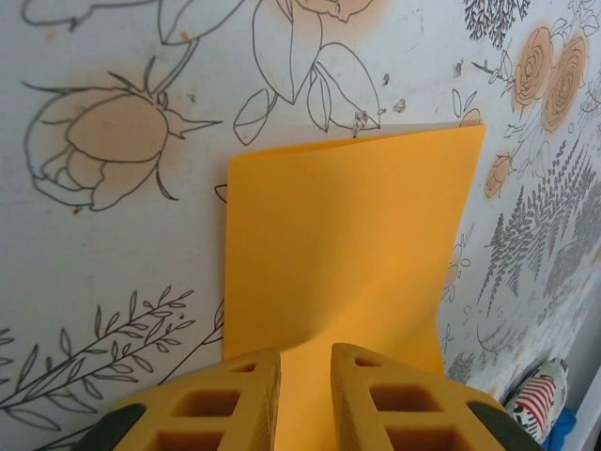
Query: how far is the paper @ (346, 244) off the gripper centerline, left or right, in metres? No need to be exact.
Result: For the fingers to line up with the paper @ (346, 244), the hand should shift 0.01 m right.
